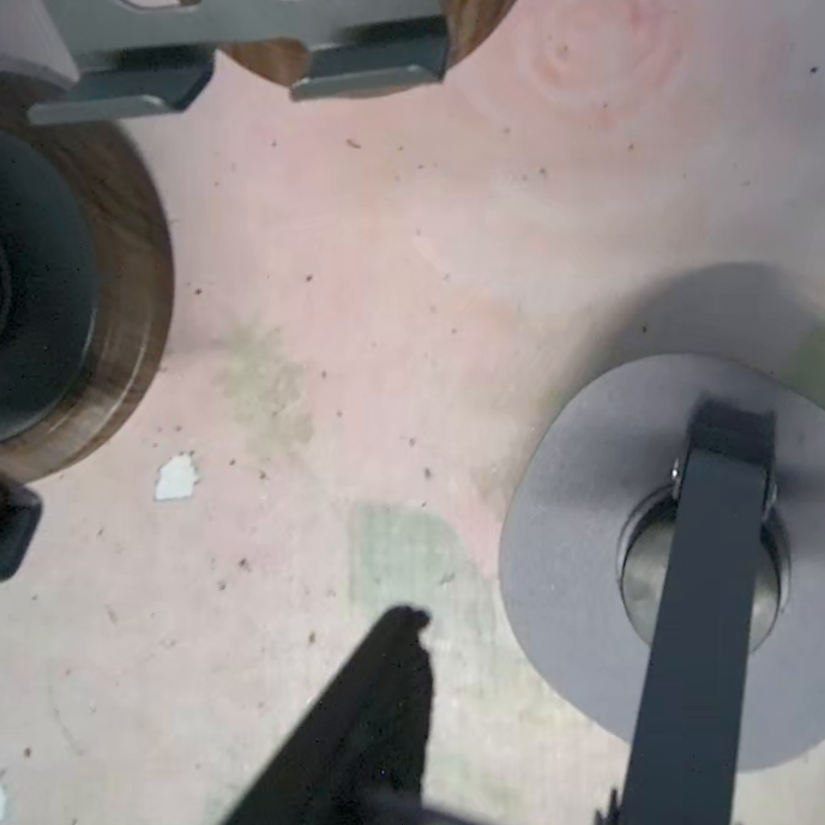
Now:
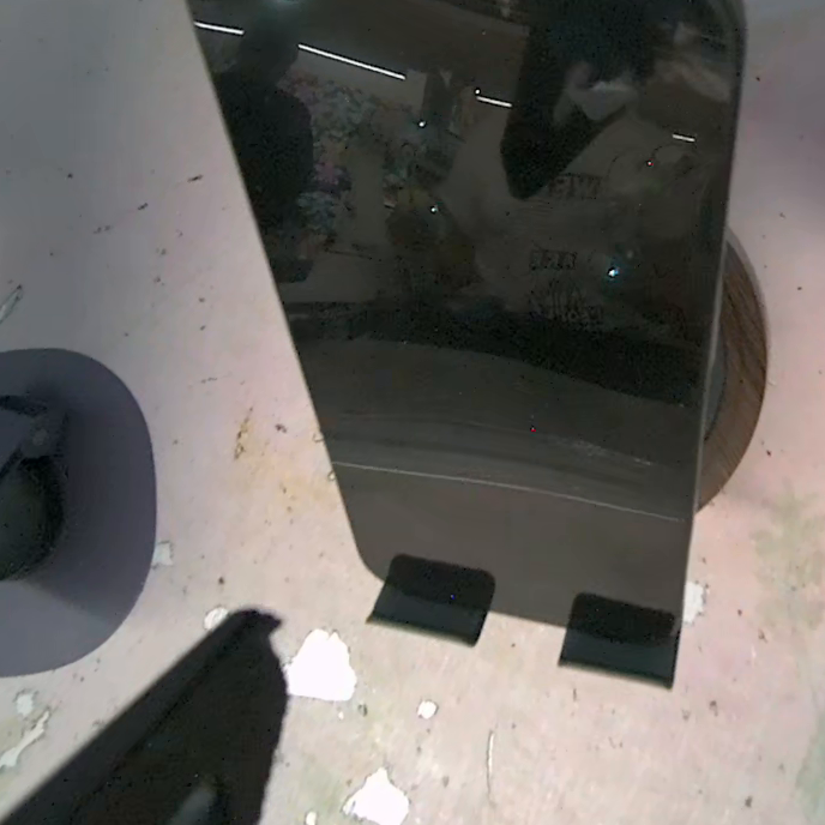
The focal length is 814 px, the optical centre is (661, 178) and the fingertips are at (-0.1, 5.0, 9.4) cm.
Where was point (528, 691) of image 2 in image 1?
[66, 633]
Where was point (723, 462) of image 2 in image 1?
[139, 323]
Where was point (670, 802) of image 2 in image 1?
[240, 672]
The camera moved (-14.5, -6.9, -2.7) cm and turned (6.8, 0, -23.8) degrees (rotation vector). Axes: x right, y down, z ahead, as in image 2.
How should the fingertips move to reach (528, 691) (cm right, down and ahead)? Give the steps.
In image 1: (66, 633)
Lens distortion: small
Without the rotation = (66, 633) rotated by (-6.8, 0, 23.8) degrees = (-129, 460)
Disparity in x = -129 - 528 = -657 px
Pixels from centre = -129 - 661 = -790 px
Depth = (focal length × move right - pixels from centre × move ahead) / disparity = (814 × (-14.5) - (-790) × (-2.7)) / (-657) = (-11803 - 2133) / (-657) = -13936 / (-657) = 21.2 cm
Right of the camera ≈ -3.5 cm
Down from the camera ≈ 12.5 cm
From the fingertips = (right, down, depth) - fingertips = (-3.5, 12.5, 21.2) - (-0.1, 5.0, 9.4) = (-3.4, 7.5, 11.8) cm
If I closed now, would that point be between the fingertips? no
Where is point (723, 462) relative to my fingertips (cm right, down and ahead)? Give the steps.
In image 1: (139, 323)
Lens distortion: small
Without the rotation = (139, 323) rotated by (-6.8, 0, 23.8) degrees = (99, 193)
Disparity in x = 99 - 723 = -624 px
Pixels from centre = 99 - 661 = -562 px
Depth = (focal length × move right - pixels from centre × move ahead) / disparity = (814 × (-14.5) - (-562) × (-2.7)) / (-624) = (-11803 - 1517.4) / (-624) = -13320.4 / (-624) = 21.3 cm
Right of the camera ≈ 1.6 cm
Down from the camera ≈ 6.9 cm
From the fingertips = (right, down, depth) - fingertips = (1.6, 6.9, 21.3) - (-0.1, 5.0, 9.4) = (1.7, 1.9, 11.9) cm
If I closed now, would that point be between the fingertips? no
